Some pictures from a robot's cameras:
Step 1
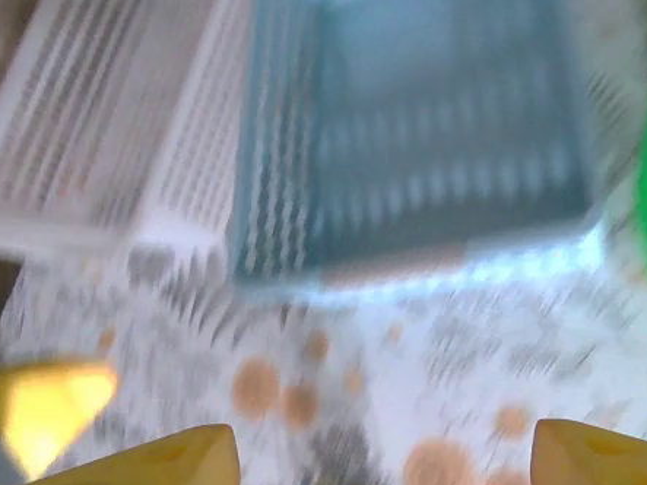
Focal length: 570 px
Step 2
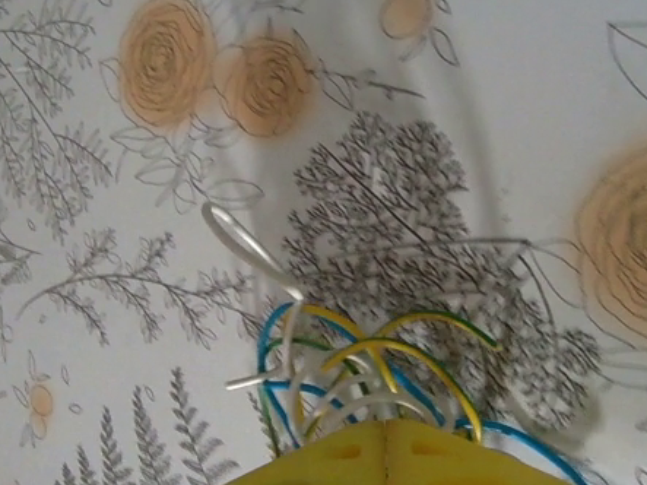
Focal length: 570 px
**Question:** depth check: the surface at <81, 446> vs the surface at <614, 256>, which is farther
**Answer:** surface at <81, 446>

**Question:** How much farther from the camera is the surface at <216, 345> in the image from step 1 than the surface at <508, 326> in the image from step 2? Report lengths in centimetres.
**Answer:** 32.0

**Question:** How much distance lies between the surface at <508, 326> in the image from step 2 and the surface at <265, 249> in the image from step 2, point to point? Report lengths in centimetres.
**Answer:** 6.8

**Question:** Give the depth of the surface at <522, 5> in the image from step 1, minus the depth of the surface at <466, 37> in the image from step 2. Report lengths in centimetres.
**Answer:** 25.8

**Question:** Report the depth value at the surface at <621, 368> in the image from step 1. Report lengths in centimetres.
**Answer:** 28.0

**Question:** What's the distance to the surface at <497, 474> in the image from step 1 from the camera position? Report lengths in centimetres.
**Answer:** 29.8

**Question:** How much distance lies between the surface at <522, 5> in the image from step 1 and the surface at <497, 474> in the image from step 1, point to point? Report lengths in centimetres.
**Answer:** 30.3

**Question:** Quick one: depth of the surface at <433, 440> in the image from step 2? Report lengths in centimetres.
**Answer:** 8.2

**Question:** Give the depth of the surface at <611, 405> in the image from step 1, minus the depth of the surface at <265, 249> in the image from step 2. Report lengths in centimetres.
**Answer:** 12.2

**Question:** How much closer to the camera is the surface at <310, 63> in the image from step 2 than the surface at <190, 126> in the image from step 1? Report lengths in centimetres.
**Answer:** 24.1

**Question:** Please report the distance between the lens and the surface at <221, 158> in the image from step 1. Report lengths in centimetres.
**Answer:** 43.1

